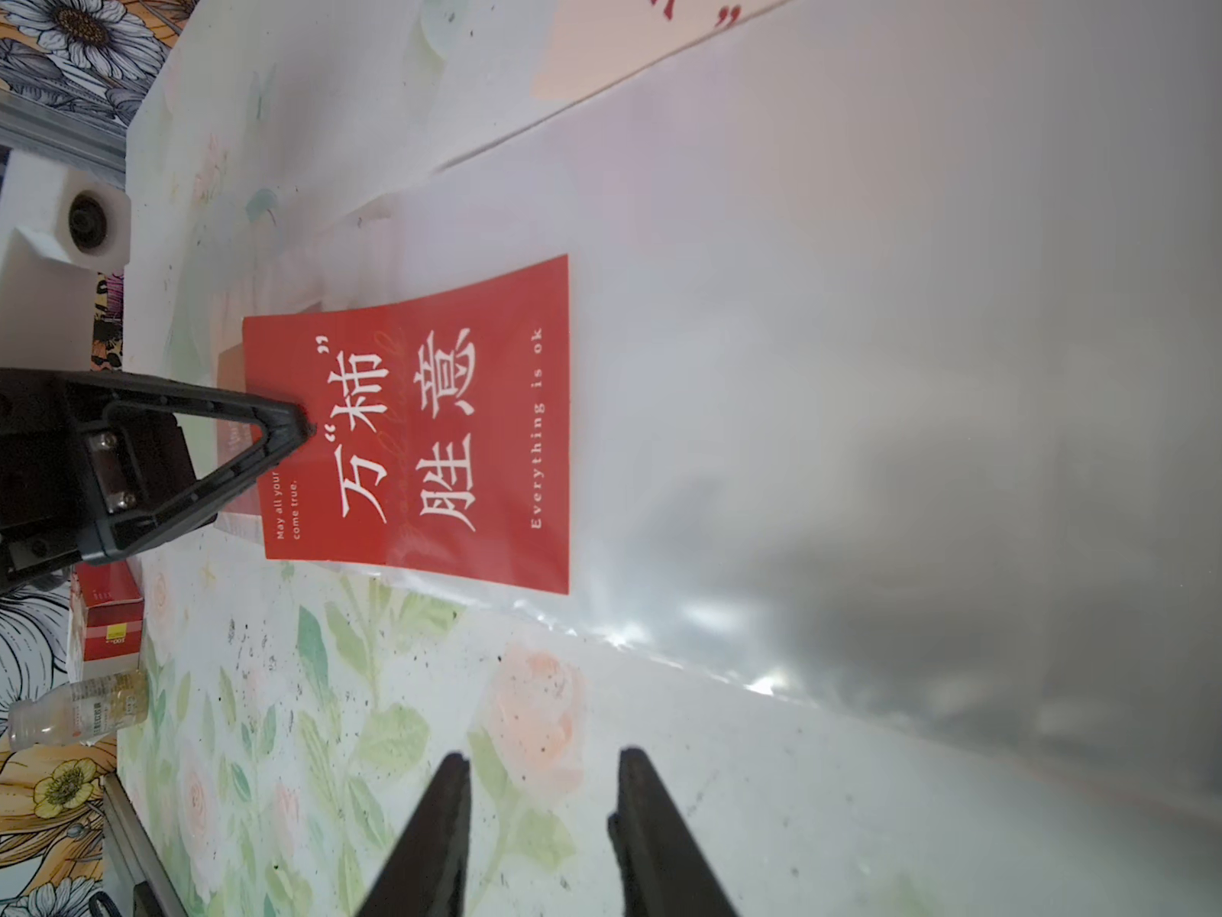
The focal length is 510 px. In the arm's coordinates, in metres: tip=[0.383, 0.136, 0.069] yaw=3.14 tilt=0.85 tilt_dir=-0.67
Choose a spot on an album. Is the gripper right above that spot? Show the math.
Album: pixel (853, 279)
Spot straight below the gripper: (689, 684)
Offset right in the picture ≈ 0.040 m
Offset up in the picture ≈ 0.092 m
Picture right, in the arm's axes = (cos(yaw), sin(yaw)) = (cos(3.14), sin(3.14)) = (-1.000, 0.002)
Picture up, in the arm's axes = (-sin(yaw), cos(yaw)) = (-0.002, -1.000)
Move = offset right * picture right + offset up * picture up = 0.040 * (-1.000, 0.002) + 0.092 * (-0.002, -1.000) = (-0.040, -0.092) m
Target = tip + move = (0.383, 0.136) + (-0.040, -0.092) = (0.343, 0.044) m
Distance to move = sqrt((-0.040)^2 + (-0.092)^2) = 0.100 m
Lined up (within 0.02 m)? 0.100 >= 0.02, so no
